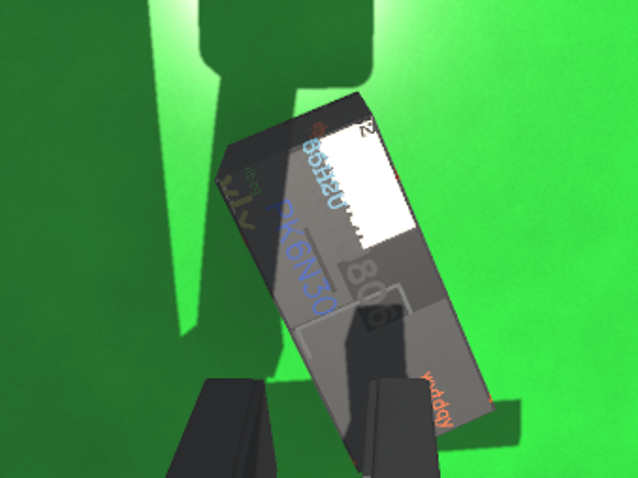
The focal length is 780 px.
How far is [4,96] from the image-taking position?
0.18 m

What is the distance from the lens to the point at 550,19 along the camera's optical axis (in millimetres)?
176

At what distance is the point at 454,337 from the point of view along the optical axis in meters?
0.16

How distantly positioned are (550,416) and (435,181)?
7.4cm

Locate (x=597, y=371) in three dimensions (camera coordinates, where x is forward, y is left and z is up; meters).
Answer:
(0.206, -0.075, -0.036)

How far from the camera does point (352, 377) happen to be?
0.538 feet

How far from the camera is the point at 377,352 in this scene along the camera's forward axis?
162mm

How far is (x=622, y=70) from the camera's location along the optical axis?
0.592 feet

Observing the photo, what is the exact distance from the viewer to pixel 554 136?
18.5 cm

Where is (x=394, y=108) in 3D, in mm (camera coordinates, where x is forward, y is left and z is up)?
(182, -18, 31)

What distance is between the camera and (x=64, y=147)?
7.16 inches

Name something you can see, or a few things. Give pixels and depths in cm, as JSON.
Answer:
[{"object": "box", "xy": [349, 266], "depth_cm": 15.6}]
